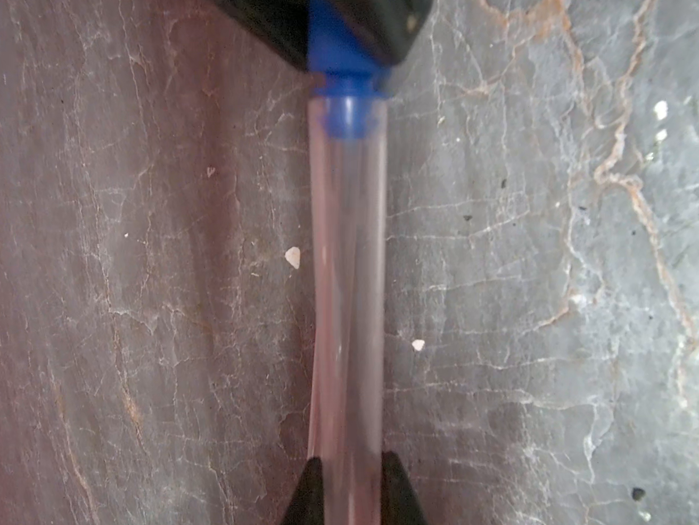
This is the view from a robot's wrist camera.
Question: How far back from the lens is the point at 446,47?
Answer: The camera is 11.8 centimetres from the point at 446,47.

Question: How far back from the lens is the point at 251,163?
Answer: The camera is 16.3 centimetres from the point at 251,163.

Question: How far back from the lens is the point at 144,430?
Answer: The camera is 23.4 centimetres from the point at 144,430.

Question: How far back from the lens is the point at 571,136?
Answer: The camera is 10.5 centimetres from the point at 571,136.

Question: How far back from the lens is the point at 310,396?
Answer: The camera is 16.3 centimetres from the point at 310,396.

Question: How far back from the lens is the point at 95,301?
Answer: The camera is 24.2 centimetres from the point at 95,301.

